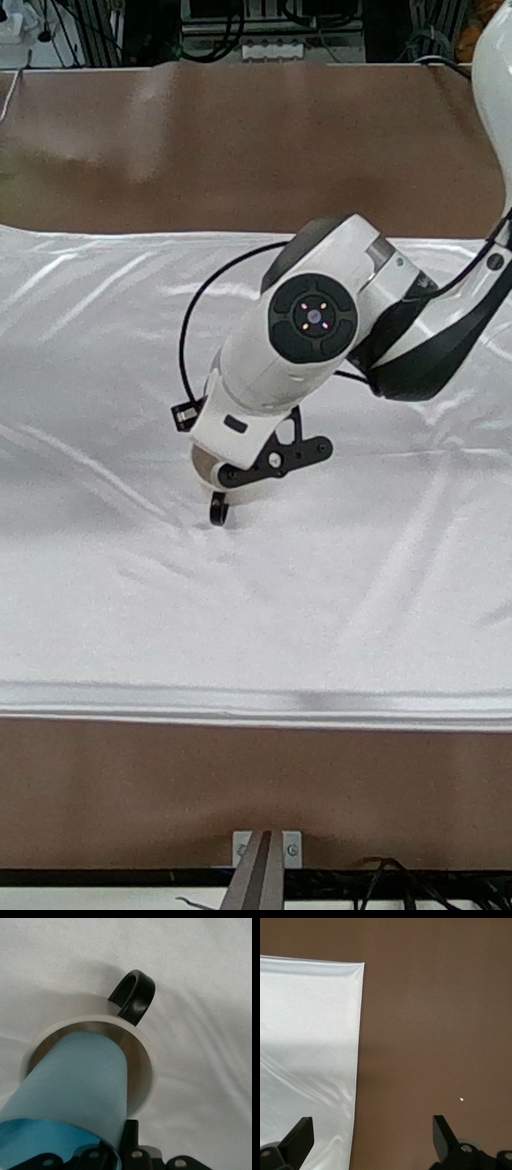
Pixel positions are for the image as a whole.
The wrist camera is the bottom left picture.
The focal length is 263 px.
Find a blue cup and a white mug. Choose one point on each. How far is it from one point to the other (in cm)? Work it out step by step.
Blue cup: pixel (73, 1094), depth ≈ 12.9 cm
White mug: pixel (146, 1075), depth ≈ 20.0 cm
Gap in the image plane ≈ 3.8 cm
Depth gap = 20.0 - 12.9 = 7.1 cm
Distance = √(gap in the image plane² + depth gap²) = √(3.8² + 7.1²) = 8.1 cm
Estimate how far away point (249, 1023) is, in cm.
29.1
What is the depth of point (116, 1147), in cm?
12.6
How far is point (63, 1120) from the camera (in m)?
0.114
